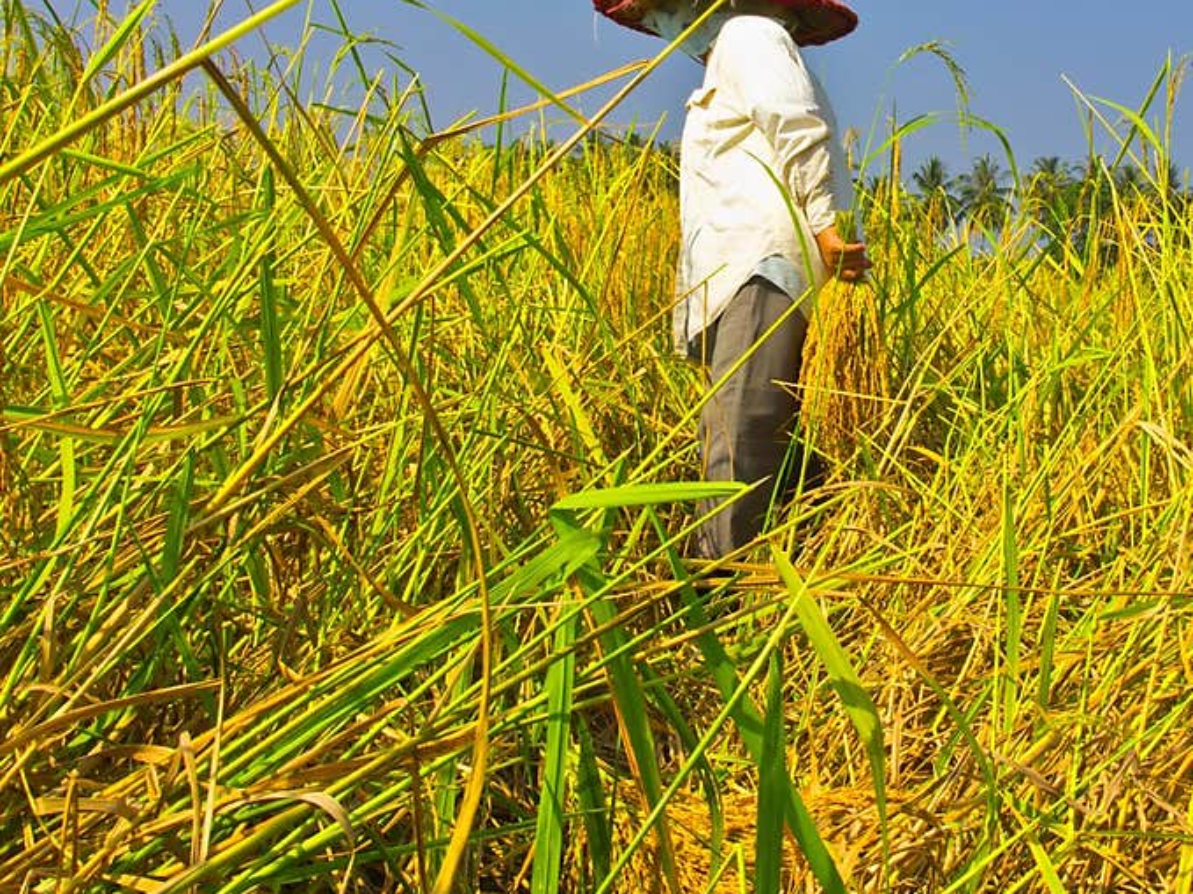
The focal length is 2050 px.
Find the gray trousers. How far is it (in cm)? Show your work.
Position in the image: (745, 408)
Endpoints: (719, 559), (763, 276)
Apparent span = sqrt((763 - 719)**2 + (559 - 276)**2) = 286 px
Actual span ~ 58.0 cm
Depth = focal length * actual span / apparent span = 2050 * 58.0 / 286 = 415.7 cm
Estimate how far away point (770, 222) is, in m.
4.183
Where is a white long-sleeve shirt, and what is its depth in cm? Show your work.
Position in the image: (752, 171)
Endpoints: (687, 350), (777, 23)
Apparent span = sqrt((777 - 687)**2 + (350 - 23)**2) = 339 px
Actual span ~ 70.2 cm
Depth = focal length * actual span / apparent span = 2050 * 70.2 / 339 = 424.5 cm
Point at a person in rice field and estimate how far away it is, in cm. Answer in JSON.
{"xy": [749, 208], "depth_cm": 421.5}
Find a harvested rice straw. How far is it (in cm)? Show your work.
Position in the image: (844, 367)
Endpoints: (838, 468), (851, 215)
Apparent span = sqrt((851 - 838)**2 + (468 - 215)**2) = 253 px
Actual span ~ 46.4 cm
Depth = focal length * actual span / apparent span = 2050 * 46.4 / 253 = 376.0 cm
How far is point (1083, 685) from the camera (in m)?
2.365
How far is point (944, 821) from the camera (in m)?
2.211
